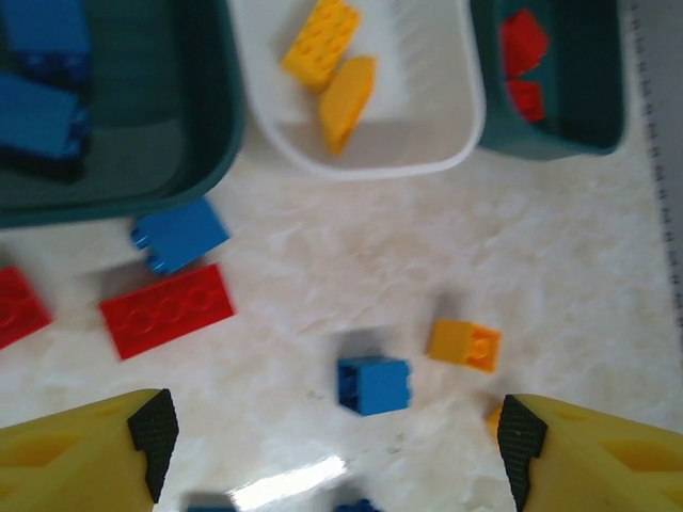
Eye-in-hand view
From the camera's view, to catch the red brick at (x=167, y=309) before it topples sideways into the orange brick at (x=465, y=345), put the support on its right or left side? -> Right.
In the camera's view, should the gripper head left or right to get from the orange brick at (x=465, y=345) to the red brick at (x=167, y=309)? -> Left.
